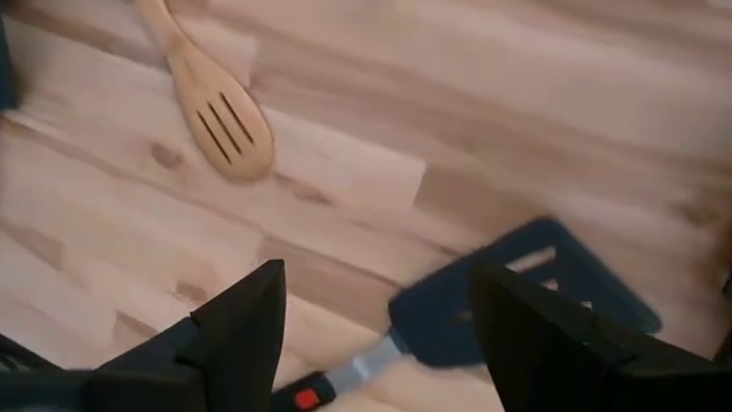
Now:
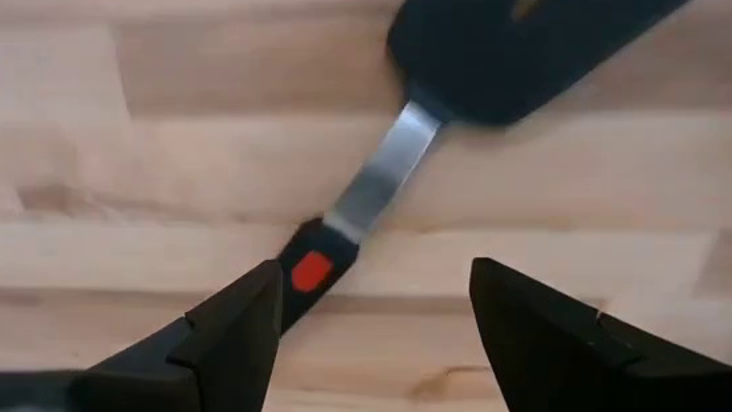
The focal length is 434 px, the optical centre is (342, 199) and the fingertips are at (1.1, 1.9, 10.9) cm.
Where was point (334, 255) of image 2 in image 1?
[321, 395]
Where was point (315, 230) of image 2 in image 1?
[318, 377]
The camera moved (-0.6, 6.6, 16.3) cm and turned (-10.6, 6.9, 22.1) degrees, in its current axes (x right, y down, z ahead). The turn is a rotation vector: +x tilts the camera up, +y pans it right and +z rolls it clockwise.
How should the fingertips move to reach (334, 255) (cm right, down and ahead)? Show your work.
Match in image 1: (321, 395)
Lens distortion: small
Without the rotation = (321, 395) rotated by (10.6, -6.9, -22.1) degrees = (329, 311)
Parallax in y = 311 - 255 = 56 px
Pixels from centre = 311 - 199 = 112 px
Depth = (focal length · move down - pixels from centre · move ahead) / parallax = (434 · 6.6 - 112 · 16.3) / 56 = (2864.4 - 1825.6) / 56 = 1038.8 / 56 = 18.6 cm
Right of the camera = (x - centre x) · depth / focal length = (334 - 342) · 18.6 / 434 = -0.3 cm
Down from the camera = (y - centre y) · depth / focal length = (255 - 199) · 18.6 / 434 = 2.4 cm
From the fingertips = (right, down, depth) - fingertips = (-0.3, 2.4, 18.6) - (1.1, 1.9, 10.9) = (-1.4, 0.5, 7.7) cm
Is that point where the fingertips would close? no
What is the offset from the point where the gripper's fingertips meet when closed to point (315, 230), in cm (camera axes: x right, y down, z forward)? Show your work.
Match in image 1: (318, 377)
Lens distortion: small
Without the rotation = (318, 377) rotated by (10.6, -6.9, -22.1) degrees = (320, 297)
Parallax in y = 297 - 230 = 67 px
Pixels from centre = 297 - 199 = 98 px
Depth = (focal length · move down - pixels from centre · move ahead) / parallax = (434 · 6.6 - 98 · 16.3) / 67 = (2864.4 - 1597.4) / 67 = 1267 / 67 = 18.9 cm
Right of the camera = (x - centre x) · depth / focal length = (315 - 342) · 18.9 / 434 = -1.2 cm
Down from the camera = (y - centre y) · depth / focal length = (230 - 199) · 18.9 / 434 = 1.3 cm
From the fingertips = (right, down, depth) - fingertips = (-1.2, 1.3, 18.9) - (1.1, 1.9, 10.9) = (-2.3, -0.6, 8.0) cm
Is that point where the fingertips would close? no
